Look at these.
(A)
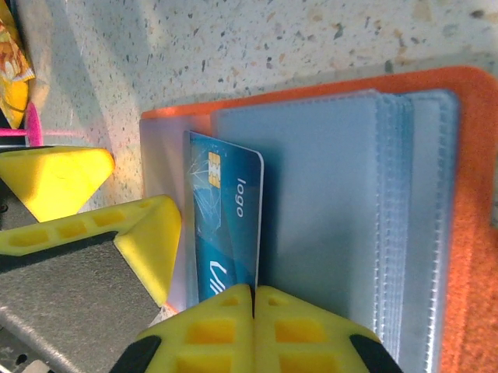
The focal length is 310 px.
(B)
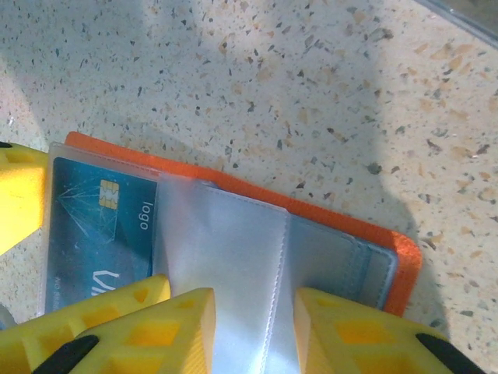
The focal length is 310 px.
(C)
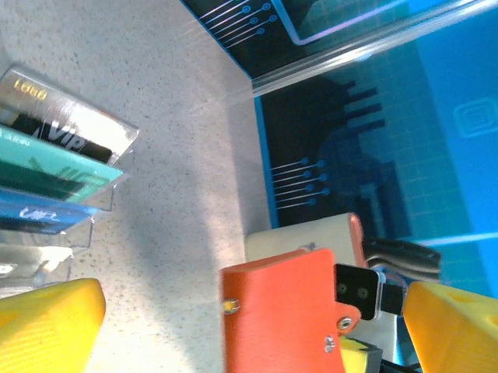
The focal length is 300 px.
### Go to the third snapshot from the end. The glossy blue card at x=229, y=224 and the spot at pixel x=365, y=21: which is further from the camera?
glossy blue card at x=229, y=224

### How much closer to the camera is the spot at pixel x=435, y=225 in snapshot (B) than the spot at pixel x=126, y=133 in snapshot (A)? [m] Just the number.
0.100

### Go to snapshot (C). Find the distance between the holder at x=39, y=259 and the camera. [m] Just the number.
0.218

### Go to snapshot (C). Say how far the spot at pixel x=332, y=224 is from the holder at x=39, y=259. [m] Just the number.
0.417

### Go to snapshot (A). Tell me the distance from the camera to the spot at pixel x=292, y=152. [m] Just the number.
0.079

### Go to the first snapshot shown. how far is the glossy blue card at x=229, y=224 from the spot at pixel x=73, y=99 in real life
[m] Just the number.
0.227

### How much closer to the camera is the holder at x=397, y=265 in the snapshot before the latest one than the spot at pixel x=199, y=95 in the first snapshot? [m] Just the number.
0.040

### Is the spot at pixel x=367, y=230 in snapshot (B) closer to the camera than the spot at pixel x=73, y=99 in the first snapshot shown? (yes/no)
Yes

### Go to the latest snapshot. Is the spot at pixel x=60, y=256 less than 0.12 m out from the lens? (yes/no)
No

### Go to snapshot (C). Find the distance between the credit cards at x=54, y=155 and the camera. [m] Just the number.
0.185

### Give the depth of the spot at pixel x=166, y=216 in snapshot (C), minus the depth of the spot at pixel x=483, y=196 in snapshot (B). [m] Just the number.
0.328

